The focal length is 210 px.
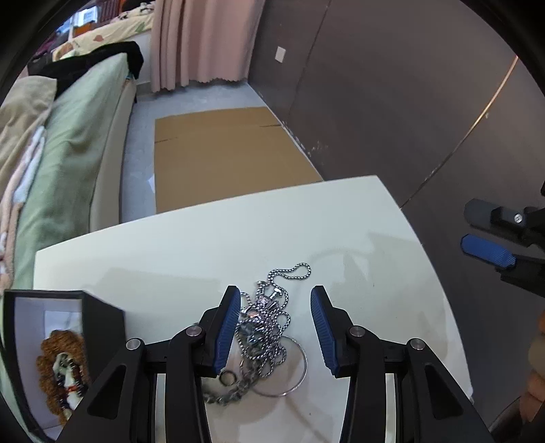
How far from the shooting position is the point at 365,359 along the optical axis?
0.060 meters

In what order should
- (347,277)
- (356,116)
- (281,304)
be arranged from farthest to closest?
(356,116) > (347,277) > (281,304)

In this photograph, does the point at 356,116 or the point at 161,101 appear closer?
the point at 356,116

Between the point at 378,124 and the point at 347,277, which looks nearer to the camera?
the point at 347,277

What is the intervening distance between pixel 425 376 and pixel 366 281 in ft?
0.442

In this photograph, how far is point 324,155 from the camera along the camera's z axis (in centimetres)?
82.7

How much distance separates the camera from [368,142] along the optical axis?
605 mm

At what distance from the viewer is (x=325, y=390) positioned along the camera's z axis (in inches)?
5.01

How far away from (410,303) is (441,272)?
0.451 meters

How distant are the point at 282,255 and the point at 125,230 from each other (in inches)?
5.59

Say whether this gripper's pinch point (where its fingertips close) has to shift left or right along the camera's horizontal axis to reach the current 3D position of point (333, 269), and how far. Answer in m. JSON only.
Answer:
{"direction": "right", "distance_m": 0.053}

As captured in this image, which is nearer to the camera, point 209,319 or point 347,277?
point 209,319

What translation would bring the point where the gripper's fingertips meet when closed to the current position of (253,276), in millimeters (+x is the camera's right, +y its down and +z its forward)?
(-16, -4, 31)

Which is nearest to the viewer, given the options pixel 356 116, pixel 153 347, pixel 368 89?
pixel 153 347

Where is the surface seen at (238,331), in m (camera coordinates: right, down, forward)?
(-0.026, 0.067, 0.137)

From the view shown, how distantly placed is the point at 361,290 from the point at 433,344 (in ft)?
0.389

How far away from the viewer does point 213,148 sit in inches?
33.03

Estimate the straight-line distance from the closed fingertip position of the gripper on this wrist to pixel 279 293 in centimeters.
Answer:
3.1

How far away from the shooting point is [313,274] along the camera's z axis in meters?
0.173

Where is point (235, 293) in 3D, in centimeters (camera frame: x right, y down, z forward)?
(-2.0, 2.8, 10.2)

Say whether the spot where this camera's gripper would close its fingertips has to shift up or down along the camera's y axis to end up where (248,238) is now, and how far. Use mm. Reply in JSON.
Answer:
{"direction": "up", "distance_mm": 33}

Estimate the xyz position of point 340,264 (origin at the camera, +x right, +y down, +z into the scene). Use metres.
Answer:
(0.060, 0.025, 0.183)

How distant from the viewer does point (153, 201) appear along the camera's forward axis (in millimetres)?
656

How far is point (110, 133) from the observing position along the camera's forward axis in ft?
1.448

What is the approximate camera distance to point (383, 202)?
23.6 cm

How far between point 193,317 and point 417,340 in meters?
0.139

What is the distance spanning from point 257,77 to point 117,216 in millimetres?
1243
